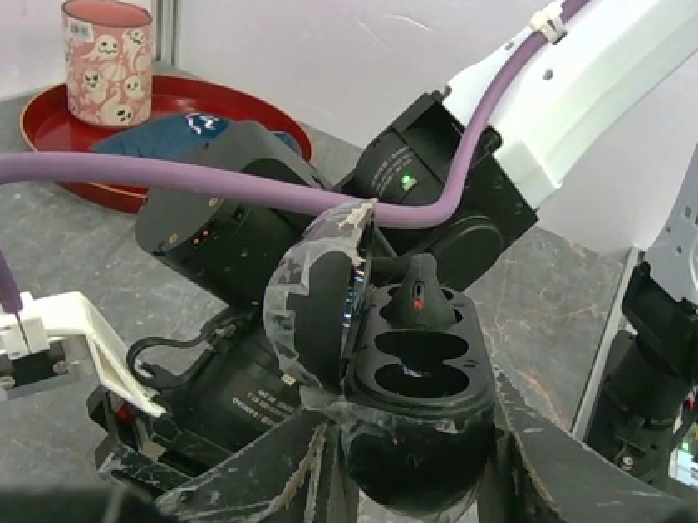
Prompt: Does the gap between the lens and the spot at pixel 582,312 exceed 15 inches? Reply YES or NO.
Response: YES

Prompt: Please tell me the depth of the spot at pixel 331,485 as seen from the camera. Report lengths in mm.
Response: 81 millimeters

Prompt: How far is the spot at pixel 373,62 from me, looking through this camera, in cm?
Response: 86.2 centimeters

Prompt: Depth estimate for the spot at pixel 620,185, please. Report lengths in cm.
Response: 77.3 centimeters

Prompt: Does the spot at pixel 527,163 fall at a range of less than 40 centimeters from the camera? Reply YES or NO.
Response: YES

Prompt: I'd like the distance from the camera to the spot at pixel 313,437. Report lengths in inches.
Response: 3.7 inches

